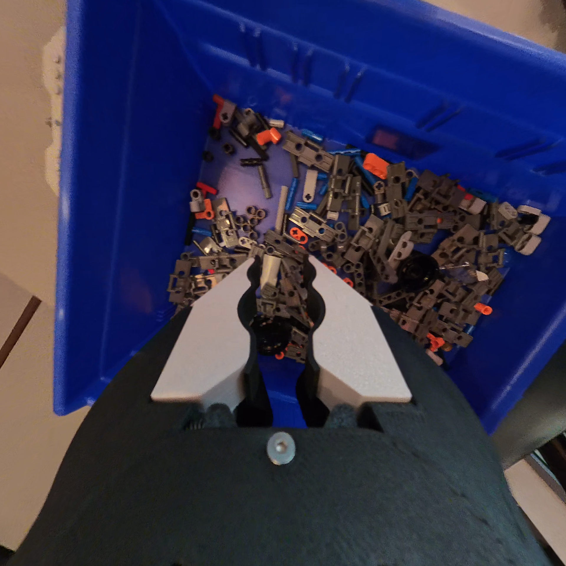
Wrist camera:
<question>Now find how far the spot at (x=503, y=250) is from the blue bin near (x=122, y=183).</question>
<answer>~0.259 m</answer>
<question>Now find how far the spot at (x=336, y=126) is from the spot at (x=288, y=305).</question>
<answer>~0.131 m</answer>
<question>Now find how far the spot at (x=26, y=487) is from the spot at (x=198, y=390).</question>
<answer>~1.142 m</answer>
<question>Now find how far the spot at (x=398, y=13) is from the spot at (x=565, y=208).</question>
<answer>~0.175 m</answer>
<question>Which is farther from the spot the photo was taken from, the spot at (x=503, y=250) or the blue bin near (x=122, y=183)?</question>
<answer>The spot at (x=503, y=250) is farther.</answer>
<question>Where along the depth axis is the spot at (x=565, y=208), counting from the camera?</question>
<answer>I'd estimate 0.157 m.</answer>
<question>Say the depth of the spot at (x=398, y=13).</question>
<answer>0.076 m or so.</answer>
